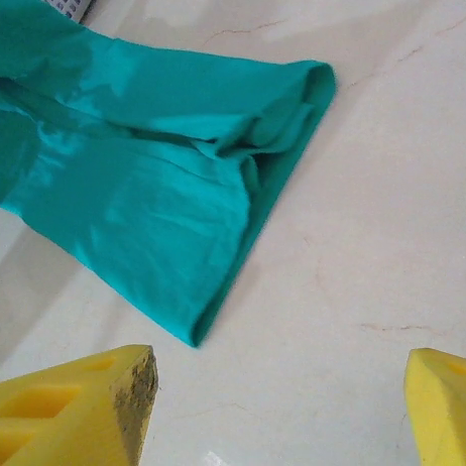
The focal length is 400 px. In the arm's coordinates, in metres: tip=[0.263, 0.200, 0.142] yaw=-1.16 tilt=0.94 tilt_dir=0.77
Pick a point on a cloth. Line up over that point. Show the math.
Cloth: at (146, 157)
Where the gripper would land: (389, 379)
Gap right in the image ≈ -0.175 m
Gap up in the image ≈ 0.168 m
Image right, in the arm's axes = (cos(yaw), sin(yaw)) = (cos(-1.16), sin(-1.16)) = (0.399, -0.917)
Image up, in the arm's axes = (-sin(yaw), cos(yaw)) = (0.917, 0.399)
Move = gap right × image right + gap up × image up = -0.175 × (0.399, -0.917) + 0.168 × (0.917, 0.399) = (0.084, 0.228) m
Goal = tip + move = (0.263, 0.200) + (0.084, 0.228) = (0.347, 0.428) m
Distance to move = √(0.084² + 0.228²) = 0.243 m
Lined up to begin with (within 0.02 m)? 0.243 ≥ 0.02, so no
